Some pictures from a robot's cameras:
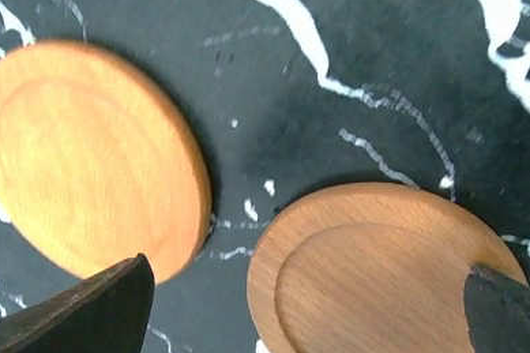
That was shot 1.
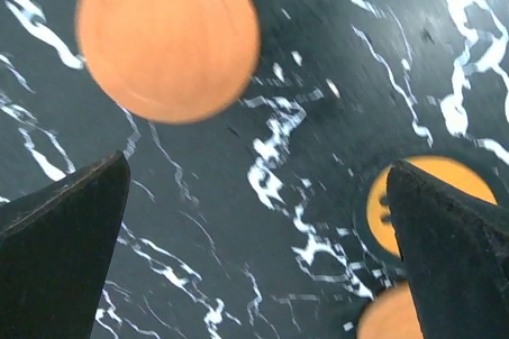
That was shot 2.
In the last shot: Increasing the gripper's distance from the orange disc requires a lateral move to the right.
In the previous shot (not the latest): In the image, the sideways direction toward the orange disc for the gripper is left.
